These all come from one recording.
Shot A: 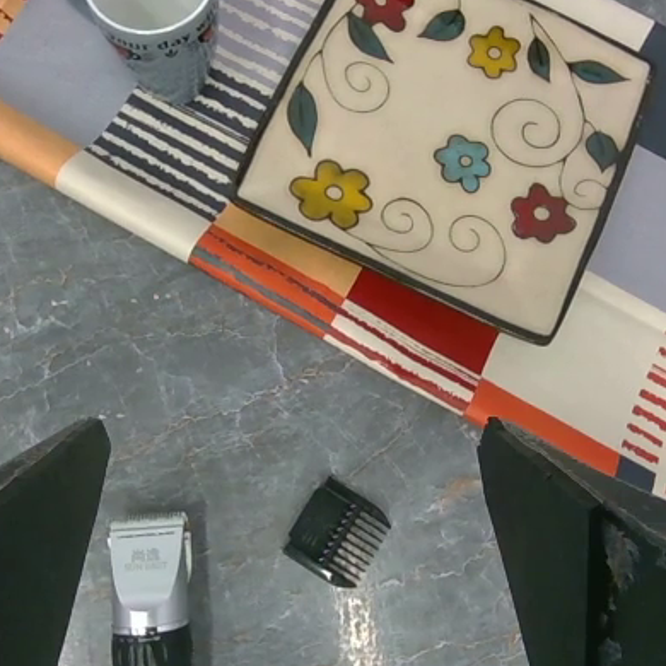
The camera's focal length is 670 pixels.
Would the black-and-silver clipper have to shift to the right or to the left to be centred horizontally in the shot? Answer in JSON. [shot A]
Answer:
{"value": "right"}
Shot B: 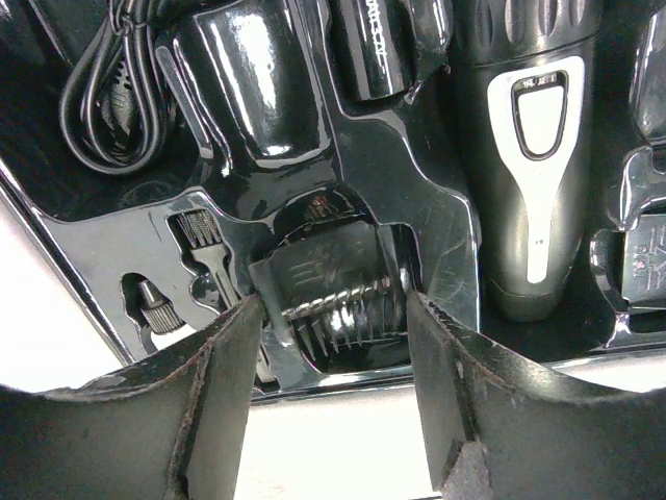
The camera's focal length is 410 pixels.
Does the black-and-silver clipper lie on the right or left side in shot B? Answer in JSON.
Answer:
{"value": "right"}
